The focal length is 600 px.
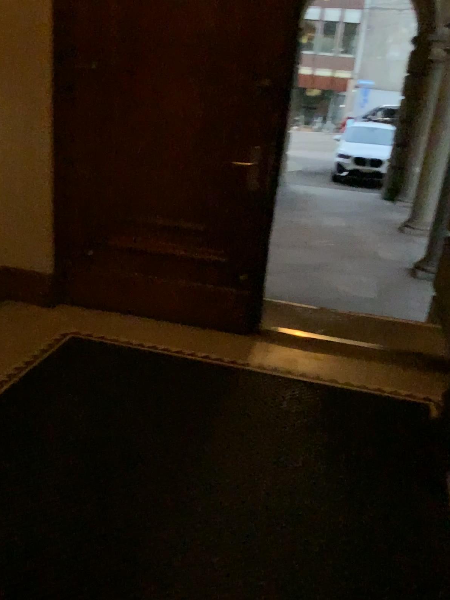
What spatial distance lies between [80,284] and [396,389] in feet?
6.67

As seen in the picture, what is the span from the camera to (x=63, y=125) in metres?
3.57

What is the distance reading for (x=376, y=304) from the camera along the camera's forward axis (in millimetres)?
4474

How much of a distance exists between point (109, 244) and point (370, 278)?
2294 millimetres

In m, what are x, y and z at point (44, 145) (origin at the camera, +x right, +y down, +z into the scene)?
(-1.09, -0.93, 3.60)

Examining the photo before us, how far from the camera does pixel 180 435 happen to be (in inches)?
102

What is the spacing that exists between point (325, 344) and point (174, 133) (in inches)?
60.0

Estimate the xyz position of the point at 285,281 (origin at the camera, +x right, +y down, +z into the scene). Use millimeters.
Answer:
(471, -143, 4697)

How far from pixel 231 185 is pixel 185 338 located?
94 centimetres

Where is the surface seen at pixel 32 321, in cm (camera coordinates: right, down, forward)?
(-115, 13, 357)

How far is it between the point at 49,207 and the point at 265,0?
1.72m

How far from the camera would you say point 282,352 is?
11.5 ft

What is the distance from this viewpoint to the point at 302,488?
2.33 meters

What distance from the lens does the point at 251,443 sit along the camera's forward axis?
8.52 ft

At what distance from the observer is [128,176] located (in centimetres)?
360

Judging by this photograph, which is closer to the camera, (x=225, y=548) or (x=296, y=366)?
(x=225, y=548)

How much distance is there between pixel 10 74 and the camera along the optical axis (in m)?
3.46

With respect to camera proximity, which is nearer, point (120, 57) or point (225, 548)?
point (225, 548)

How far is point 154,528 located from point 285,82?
2.35 metres

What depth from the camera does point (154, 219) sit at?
3659 mm
